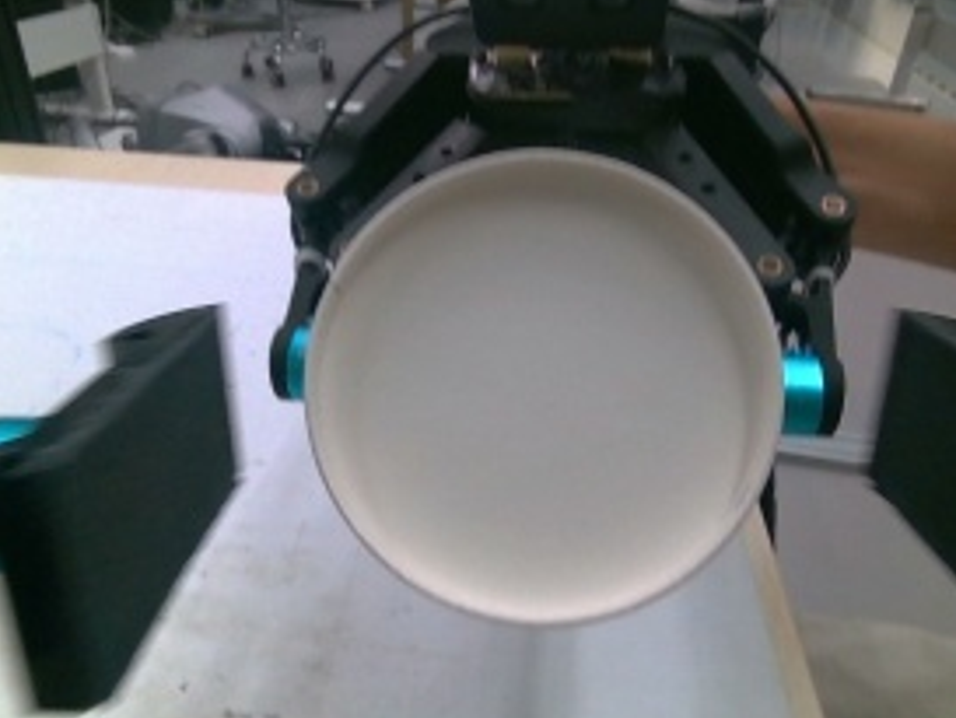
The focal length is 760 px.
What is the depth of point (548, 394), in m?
0.09
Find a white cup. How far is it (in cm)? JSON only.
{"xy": [541, 383], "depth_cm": 9.2}
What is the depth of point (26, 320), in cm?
38.9
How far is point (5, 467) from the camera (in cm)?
6.9
